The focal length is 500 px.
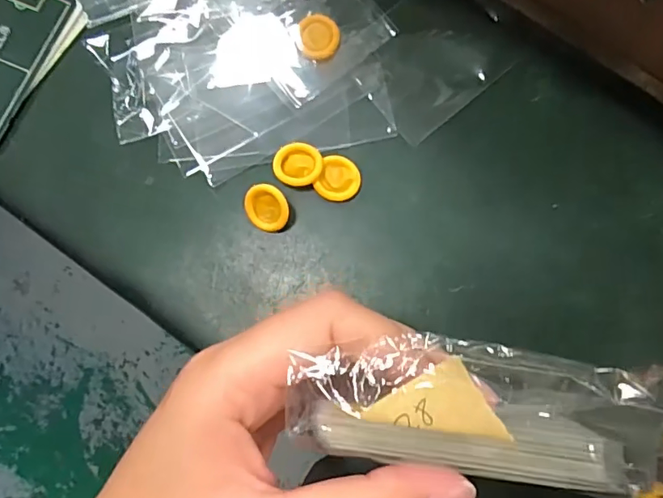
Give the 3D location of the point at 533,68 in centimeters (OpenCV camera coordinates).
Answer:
(9.0, -8.1, 21.9)

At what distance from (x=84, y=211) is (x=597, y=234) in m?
0.223

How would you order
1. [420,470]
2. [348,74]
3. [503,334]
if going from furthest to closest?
1. [348,74]
2. [503,334]
3. [420,470]

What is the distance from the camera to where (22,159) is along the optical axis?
0.235 meters

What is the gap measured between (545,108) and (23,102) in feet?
0.788

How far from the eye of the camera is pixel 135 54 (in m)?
0.228

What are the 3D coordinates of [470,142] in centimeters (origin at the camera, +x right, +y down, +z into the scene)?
(6.2, -4.7, 21.7)

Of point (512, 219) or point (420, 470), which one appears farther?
point (512, 219)

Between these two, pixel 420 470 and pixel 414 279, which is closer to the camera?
pixel 420 470

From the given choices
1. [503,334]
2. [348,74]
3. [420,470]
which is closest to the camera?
[420,470]

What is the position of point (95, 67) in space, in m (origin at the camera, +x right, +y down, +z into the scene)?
(-0.110, -0.084, 0.234)

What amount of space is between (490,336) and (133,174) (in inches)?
6.73

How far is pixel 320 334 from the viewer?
0.467ft

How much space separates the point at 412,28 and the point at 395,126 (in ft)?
0.157

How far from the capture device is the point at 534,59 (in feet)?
0.722

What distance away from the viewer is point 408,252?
0.697 feet

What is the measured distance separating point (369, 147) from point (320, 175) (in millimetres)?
26

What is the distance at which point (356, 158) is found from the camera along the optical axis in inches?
8.64

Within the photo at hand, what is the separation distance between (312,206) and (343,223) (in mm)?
15

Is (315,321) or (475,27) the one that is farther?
(475,27)

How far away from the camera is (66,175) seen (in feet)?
0.756

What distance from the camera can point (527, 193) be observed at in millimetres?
211

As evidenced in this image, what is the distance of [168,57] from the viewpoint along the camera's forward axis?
8.96 inches
